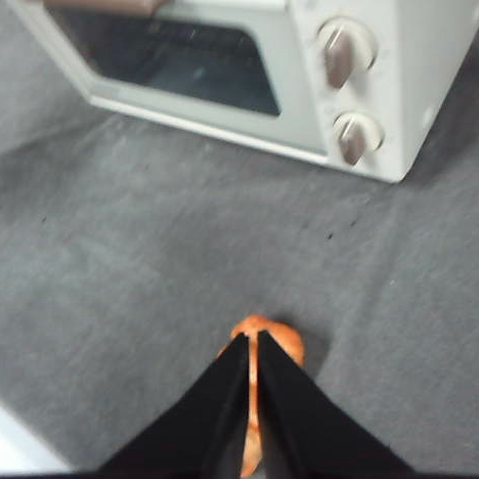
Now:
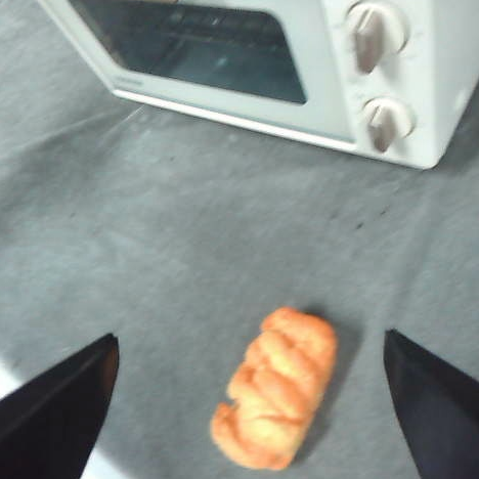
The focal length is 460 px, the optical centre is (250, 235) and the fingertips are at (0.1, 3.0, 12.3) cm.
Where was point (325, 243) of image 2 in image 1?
[297, 252]
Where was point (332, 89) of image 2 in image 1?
[304, 103]
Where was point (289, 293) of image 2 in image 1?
[259, 301]
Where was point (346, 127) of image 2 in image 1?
[318, 140]
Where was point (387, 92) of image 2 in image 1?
[356, 108]
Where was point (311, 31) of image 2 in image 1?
[284, 47]
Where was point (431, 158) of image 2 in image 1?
[398, 172]
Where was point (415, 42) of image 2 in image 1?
[382, 60]
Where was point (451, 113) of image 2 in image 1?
[418, 129]
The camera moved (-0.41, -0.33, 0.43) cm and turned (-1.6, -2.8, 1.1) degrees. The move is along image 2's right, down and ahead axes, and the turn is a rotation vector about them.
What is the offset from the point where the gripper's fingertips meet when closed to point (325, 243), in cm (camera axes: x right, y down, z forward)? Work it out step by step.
Same point in image 1: (297, 252)
Lens distortion: small
Without the rotation = (297, 252) rotated by (1.6, 2.8, -1.1) degrees = (320, 238)
Disparity in x = 320 - 325 = -5 px, too small to triangulate
Depth ~ 37.6 cm
Right of the camera = (x - centre x) * depth / focal length = (325 - 250) * 37.6 / 460 = 6.1 cm
Down from the camera = (y - centre y) * depth / focal length = (243 - 235) * 37.6 / 460 = 0.7 cm
Offset = (right, down, depth) - fingertips = (6.1, 0.7, 37.6) - (0.1, 3.0, 12.3) = (6.0, -2.3, 25.3) cm
Is that point where the fingertips would close? no
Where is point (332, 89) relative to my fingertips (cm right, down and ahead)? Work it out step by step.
Same point in image 1: (304, 103)
Lens distortion: small
Without the rotation = (304, 103) rotated by (1.6, 2.8, -1.1) degrees = (325, 87)
Disparity in x = 325 - 332 = -7 px, too small to triangulate
Depth ~ 32.5 cm
Right of the camera = (x - centre x) * depth / focal length = (332 - 250) * 32.5 / 460 = 5.8 cm
Down from the camera = (y - centre y) * depth / focal length = (89 - 235) * 32.5 / 460 = -10.3 cm
Offset = (right, down, depth) - fingertips = (5.8, -10.3, 32.5) - (0.1, 3.0, 12.3) = (5.7, -13.3, 20.2) cm
Is that point where the fingertips would close? no
